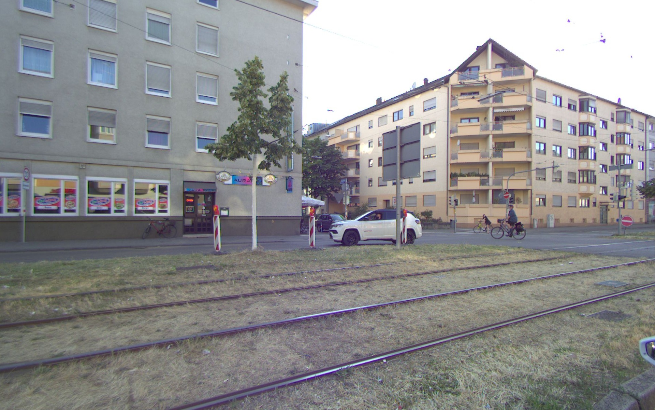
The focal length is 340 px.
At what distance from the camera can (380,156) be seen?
1310 cm

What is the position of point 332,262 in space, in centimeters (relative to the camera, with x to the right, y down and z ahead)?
(6, 136, 868)

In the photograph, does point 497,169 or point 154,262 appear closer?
point 154,262

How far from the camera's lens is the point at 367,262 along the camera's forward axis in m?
8.68

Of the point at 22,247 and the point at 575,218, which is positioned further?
the point at 575,218

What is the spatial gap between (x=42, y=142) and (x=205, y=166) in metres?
7.19

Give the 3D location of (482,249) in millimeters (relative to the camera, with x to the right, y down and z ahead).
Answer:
(5349, 1421, 11747)

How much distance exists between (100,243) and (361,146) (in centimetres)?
4130

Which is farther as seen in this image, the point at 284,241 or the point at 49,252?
the point at 284,241

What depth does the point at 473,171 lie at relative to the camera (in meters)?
35.4

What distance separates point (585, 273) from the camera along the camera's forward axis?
7765mm

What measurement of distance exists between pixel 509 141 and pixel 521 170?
5506 millimetres

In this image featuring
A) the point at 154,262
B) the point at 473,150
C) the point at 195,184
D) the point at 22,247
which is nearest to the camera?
the point at 154,262

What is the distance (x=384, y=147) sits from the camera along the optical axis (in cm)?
1292

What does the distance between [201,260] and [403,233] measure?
7955 mm

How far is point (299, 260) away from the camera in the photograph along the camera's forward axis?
8968mm

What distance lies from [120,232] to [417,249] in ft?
48.7

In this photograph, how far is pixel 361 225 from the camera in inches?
604

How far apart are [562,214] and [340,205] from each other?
1322 inches

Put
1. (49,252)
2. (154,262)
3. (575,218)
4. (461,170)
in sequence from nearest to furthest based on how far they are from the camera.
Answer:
(154,262)
(49,252)
(461,170)
(575,218)

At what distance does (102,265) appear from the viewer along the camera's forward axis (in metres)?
7.52

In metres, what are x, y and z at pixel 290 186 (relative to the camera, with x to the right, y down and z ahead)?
(-2.59, -1.33, 21.94)

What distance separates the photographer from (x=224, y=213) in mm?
19745
